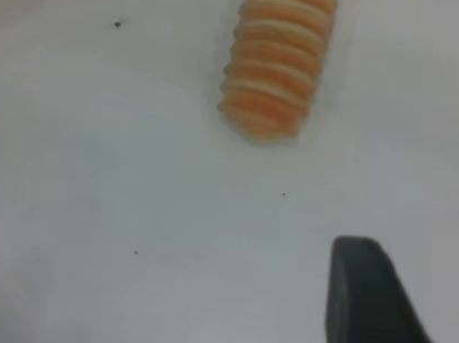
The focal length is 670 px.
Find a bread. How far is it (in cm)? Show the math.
Pixel: (282, 33)
Opposite edges: (236, 30), (324, 53)
Apparent size = sqrt((324 - 236)^2 + (53 - 30)^2) = 91 px
Actual size ≈ 6.1 cm
Depth = focal length * actual size / apparent size = 670 * 6.1 / 91 = 44.9 cm
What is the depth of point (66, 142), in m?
0.479
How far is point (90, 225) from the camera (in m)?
0.454
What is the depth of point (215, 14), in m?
0.503
